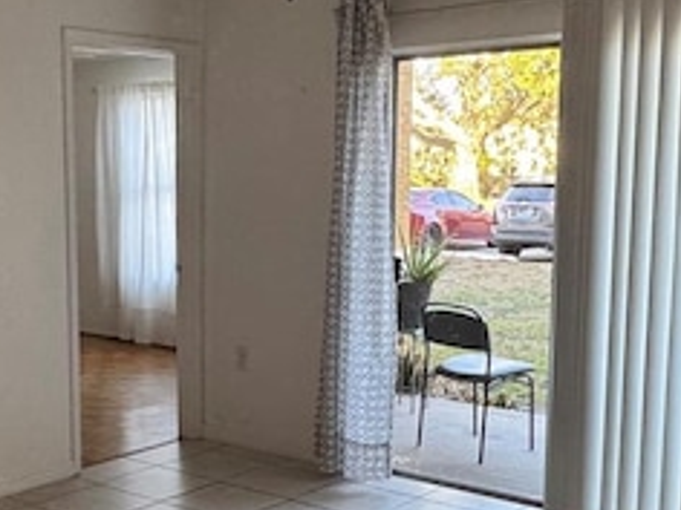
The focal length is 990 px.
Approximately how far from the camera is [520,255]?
7570 mm

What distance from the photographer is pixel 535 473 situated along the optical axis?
4.75 m

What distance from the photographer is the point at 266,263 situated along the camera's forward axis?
15.9 feet

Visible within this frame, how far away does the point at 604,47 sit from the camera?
3.83 m

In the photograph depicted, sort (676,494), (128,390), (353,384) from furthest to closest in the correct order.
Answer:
(128,390)
(353,384)
(676,494)

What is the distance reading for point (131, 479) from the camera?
14.5ft

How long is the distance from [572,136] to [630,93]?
258mm

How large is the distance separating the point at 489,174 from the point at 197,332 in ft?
10.6

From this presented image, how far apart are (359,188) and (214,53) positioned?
117cm

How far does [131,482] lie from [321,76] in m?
2.05

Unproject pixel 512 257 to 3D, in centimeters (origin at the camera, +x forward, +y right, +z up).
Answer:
(761, 124, -2)

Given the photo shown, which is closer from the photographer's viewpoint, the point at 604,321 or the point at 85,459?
the point at 604,321

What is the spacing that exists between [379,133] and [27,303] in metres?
1.70

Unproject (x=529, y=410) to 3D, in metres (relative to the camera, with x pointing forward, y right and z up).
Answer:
(5.79, 1.04, -0.88)

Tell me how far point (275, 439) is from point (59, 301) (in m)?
1.32

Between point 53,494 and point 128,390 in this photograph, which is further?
point 128,390

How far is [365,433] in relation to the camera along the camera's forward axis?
448 centimetres

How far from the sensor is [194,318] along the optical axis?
5136mm

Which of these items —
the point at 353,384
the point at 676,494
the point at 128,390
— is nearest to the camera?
the point at 676,494

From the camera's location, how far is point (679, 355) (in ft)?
12.3

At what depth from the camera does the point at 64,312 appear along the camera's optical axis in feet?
14.4

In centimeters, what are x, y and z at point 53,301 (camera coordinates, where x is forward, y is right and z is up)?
(431, -129, -21)
